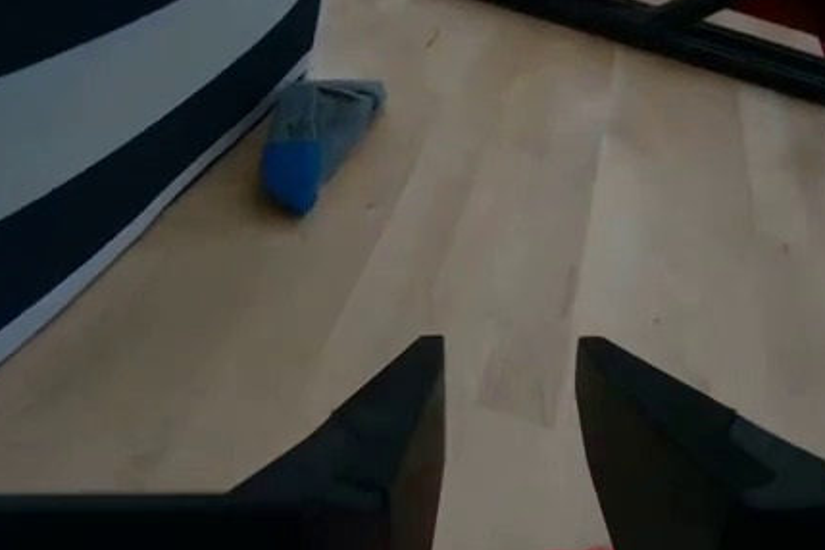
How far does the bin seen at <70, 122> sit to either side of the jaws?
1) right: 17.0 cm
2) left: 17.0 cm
2)
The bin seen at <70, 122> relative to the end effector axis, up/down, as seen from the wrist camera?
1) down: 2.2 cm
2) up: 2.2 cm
2)
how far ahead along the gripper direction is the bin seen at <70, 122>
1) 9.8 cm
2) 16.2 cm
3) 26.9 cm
2)
